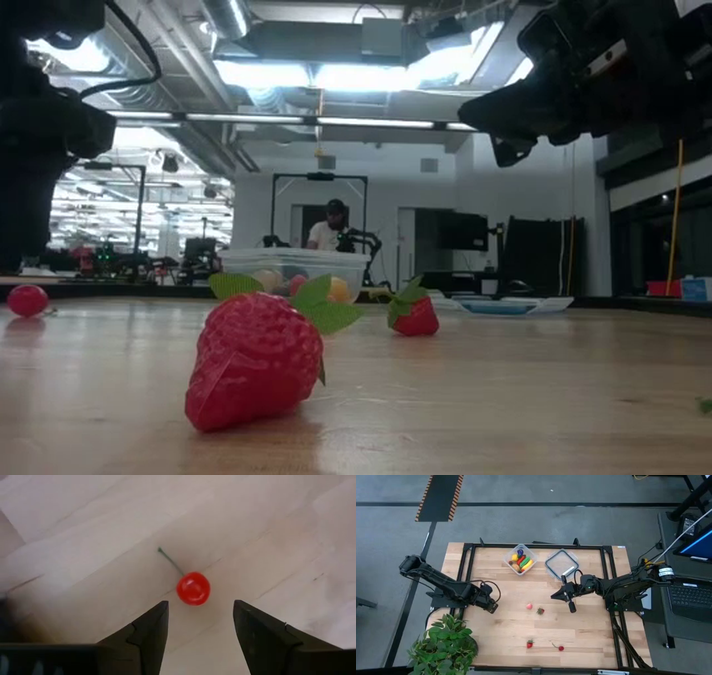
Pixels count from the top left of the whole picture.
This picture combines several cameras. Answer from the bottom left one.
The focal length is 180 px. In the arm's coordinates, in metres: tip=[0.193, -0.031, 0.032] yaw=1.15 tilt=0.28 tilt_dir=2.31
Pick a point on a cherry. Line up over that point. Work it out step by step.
Cherry: at (193, 588)
Spot straight below the gripper: (190, 600)
Error right in the image ~ 0.004 m
Error up in the image ~ 0.009 m
Image right, in the arm's axes = (cos(yaw), sin(yaw)) = (cos(1.15), sin(1.15)) = (0.408, 0.913)
Image up, in the arm's axes = (-sin(yaw), cos(yaw)) = (-0.913, 0.408)
Move = error right * image right + error up * image up = 0.004 * (0.408, 0.913) + 0.009 * (-0.913, 0.408) = (-0.007, 0.007) m
Goal = tip + move = (0.193, -0.031) + (-0.007, 0.007) = (0.186, -0.024) m
Distance to move = sqrt((-0.007)**2 + 0.007**2) = 0.010 m
Lined up before moving (within 0.02 m)? 0.010 < 0.02, so yes
